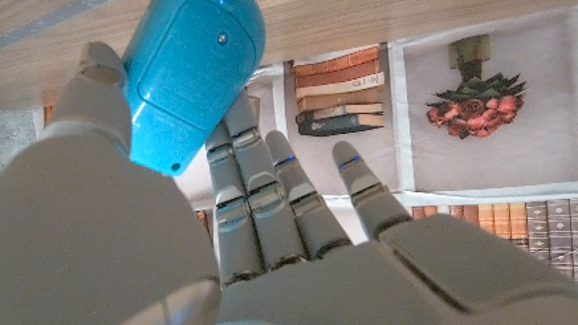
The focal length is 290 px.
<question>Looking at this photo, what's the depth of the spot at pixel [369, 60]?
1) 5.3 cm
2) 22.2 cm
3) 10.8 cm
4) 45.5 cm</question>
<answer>4</answer>
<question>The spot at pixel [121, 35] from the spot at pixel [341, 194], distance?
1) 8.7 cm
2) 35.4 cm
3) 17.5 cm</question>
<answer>2</answer>
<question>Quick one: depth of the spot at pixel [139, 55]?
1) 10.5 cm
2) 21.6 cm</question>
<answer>1</answer>
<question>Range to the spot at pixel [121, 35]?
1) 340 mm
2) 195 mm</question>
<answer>1</answer>
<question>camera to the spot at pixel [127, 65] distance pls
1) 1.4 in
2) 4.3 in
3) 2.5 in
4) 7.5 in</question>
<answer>2</answer>
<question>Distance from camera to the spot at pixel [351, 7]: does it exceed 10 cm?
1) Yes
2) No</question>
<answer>1</answer>
